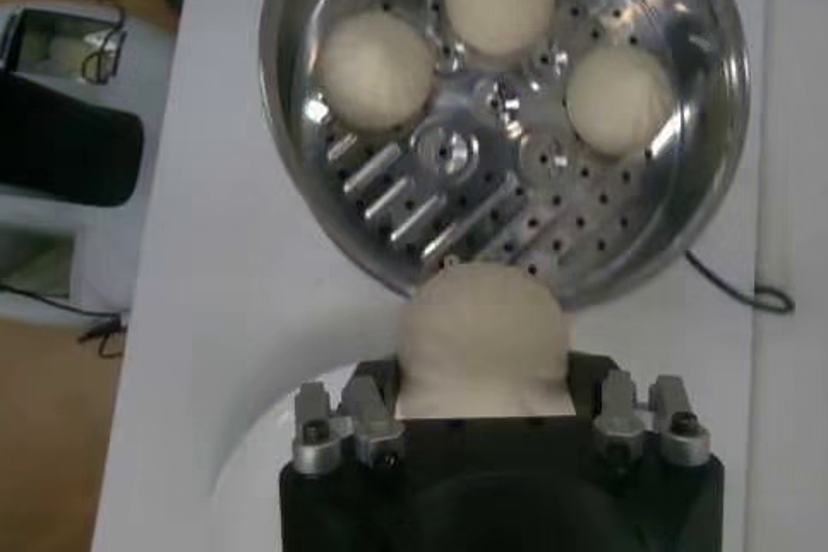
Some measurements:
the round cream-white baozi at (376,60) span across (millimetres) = 70
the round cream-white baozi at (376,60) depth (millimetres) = 348
